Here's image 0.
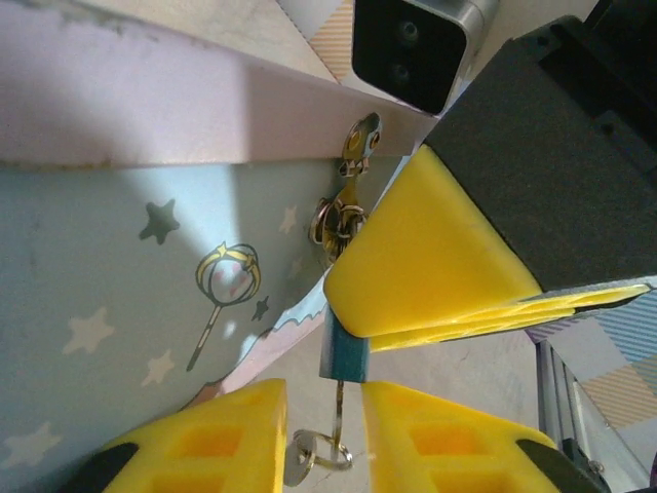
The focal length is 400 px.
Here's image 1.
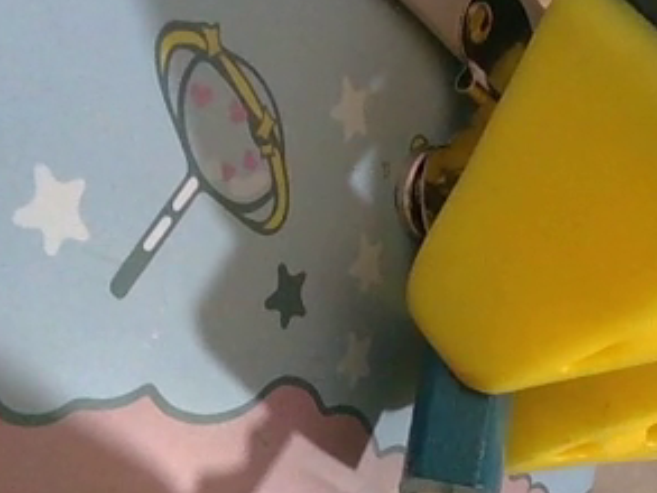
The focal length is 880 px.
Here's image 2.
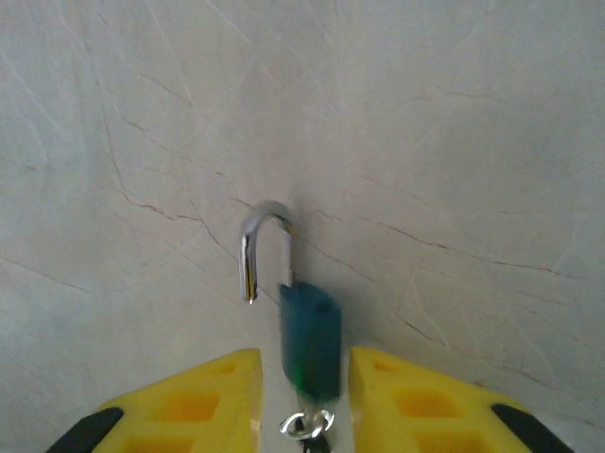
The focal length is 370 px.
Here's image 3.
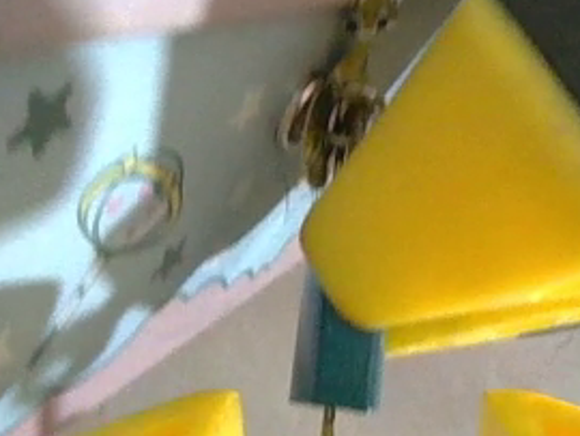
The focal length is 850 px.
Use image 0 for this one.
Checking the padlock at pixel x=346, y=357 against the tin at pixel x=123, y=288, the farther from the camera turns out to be the padlock.
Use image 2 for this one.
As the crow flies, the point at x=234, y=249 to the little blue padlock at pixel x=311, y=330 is 0.040 m.
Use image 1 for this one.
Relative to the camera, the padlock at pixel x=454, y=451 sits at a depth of 0.090 m.
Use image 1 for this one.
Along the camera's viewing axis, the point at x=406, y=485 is 0.092 m out.
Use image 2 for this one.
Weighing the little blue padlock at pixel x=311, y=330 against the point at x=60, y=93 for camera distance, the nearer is the little blue padlock at pixel x=311, y=330.
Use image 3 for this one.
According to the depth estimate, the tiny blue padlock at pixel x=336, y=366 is 0.103 m from the camera.
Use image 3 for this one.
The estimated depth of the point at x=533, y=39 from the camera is 0.088 m.
